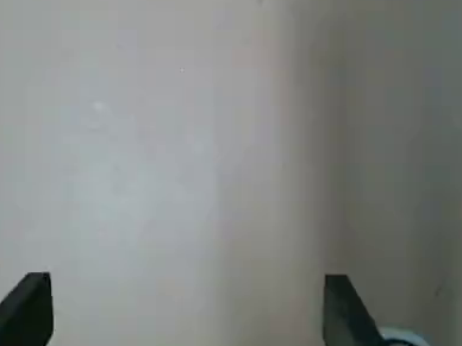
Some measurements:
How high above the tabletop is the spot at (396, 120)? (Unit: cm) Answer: 0.0 cm
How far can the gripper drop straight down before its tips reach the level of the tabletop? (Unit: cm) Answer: 41.6 cm
